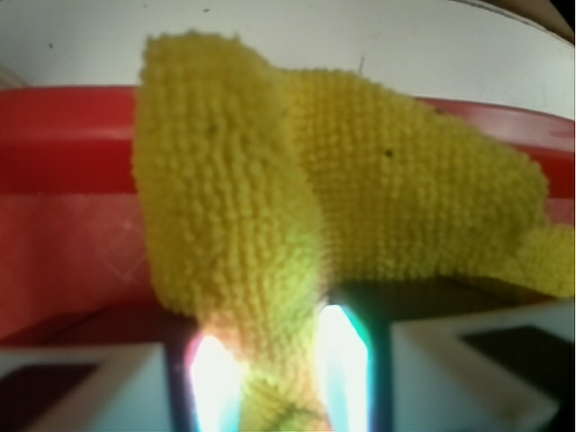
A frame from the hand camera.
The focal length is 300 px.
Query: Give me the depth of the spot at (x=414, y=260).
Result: 6.1 centimeters.
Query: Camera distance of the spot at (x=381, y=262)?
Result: 6.1 centimeters.
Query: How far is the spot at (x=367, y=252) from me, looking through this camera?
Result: 6.1 centimeters.
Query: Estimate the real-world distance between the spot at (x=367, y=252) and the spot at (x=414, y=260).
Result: 1.0 centimeters.
